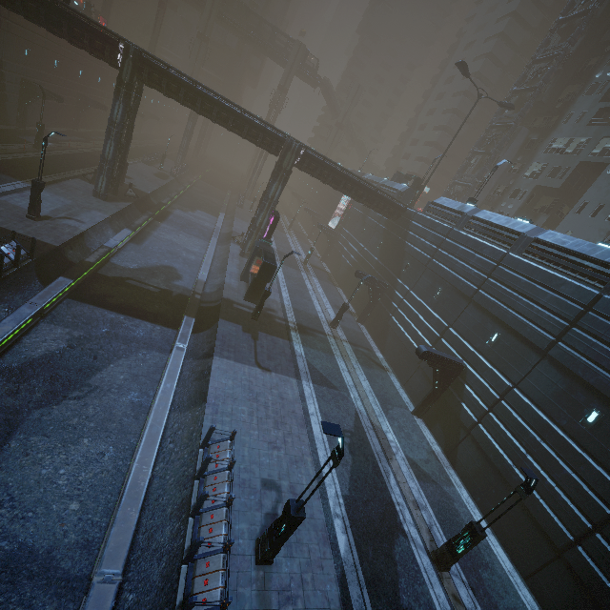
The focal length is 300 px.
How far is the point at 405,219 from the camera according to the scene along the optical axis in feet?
102

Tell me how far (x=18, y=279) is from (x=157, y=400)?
31.8ft

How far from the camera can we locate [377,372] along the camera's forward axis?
78.5 feet

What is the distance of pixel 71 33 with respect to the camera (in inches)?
850

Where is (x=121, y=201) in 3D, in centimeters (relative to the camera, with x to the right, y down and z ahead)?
(-1738, -980, 2889)

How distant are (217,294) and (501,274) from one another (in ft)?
64.1

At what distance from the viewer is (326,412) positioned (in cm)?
1681

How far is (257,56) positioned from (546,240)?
82.4 meters

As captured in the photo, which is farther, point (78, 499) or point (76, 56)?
point (76, 56)

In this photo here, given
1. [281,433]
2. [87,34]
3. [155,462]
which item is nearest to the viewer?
[155,462]

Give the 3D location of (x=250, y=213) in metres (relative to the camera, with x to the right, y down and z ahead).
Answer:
(-9.39, -15.77, 52.28)

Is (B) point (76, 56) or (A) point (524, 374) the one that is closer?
(A) point (524, 374)

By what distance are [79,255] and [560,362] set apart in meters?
28.1

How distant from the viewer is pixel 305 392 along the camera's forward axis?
1744 cm

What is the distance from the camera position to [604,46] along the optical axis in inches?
1321

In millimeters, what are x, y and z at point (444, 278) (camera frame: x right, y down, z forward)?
(10723, -2013, 23422)

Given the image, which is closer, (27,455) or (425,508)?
(27,455)

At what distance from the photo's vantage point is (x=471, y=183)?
4094 cm

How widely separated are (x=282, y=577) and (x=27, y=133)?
4568 cm

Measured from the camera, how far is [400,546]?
11984 millimetres

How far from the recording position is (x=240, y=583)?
862 cm

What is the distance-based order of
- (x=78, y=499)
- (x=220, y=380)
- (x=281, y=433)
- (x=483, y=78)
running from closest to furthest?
1. (x=78, y=499)
2. (x=281, y=433)
3. (x=220, y=380)
4. (x=483, y=78)

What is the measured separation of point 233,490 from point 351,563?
15.6 feet
